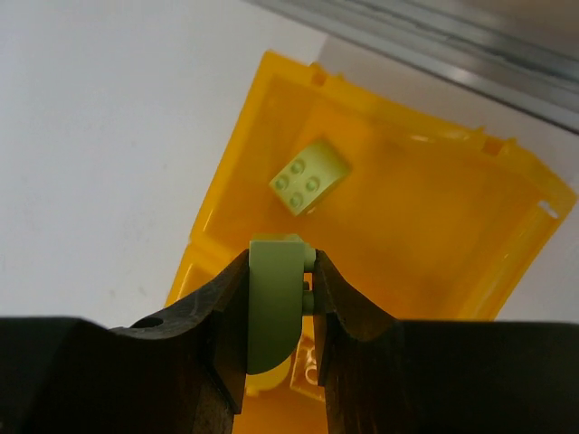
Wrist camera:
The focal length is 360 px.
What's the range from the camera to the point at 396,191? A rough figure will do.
around 25 cm
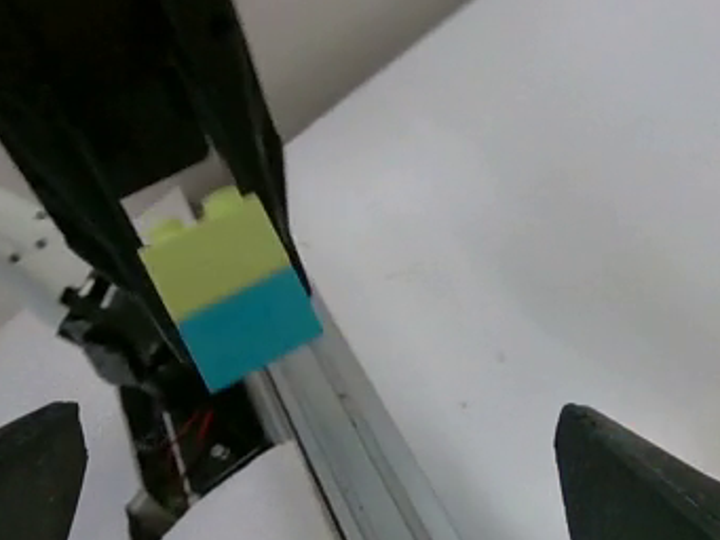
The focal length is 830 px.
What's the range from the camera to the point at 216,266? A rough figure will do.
around 20 cm
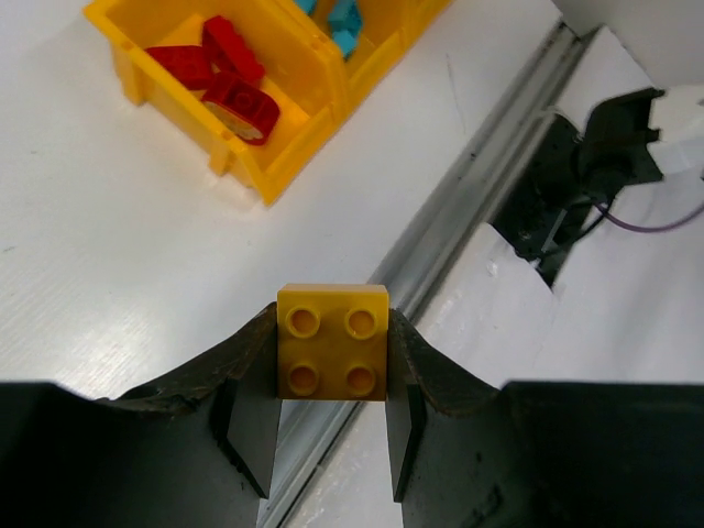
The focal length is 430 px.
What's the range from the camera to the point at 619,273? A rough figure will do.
around 57 cm
